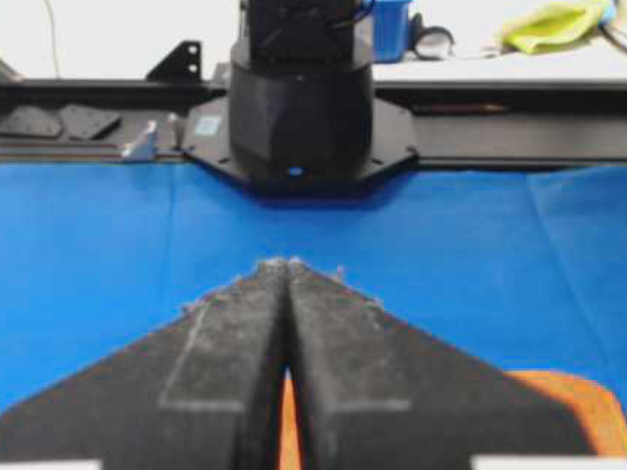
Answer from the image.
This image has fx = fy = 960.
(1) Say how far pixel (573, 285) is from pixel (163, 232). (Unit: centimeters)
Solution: 29.6 cm.
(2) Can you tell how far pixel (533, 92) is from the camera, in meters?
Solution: 0.896 m.
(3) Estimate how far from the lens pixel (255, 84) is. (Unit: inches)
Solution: 28.3 in.
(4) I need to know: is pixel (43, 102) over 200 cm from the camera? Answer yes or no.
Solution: No.
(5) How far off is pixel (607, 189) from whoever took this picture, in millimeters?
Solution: 787 mm.
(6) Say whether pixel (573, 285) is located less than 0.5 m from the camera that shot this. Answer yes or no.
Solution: No.
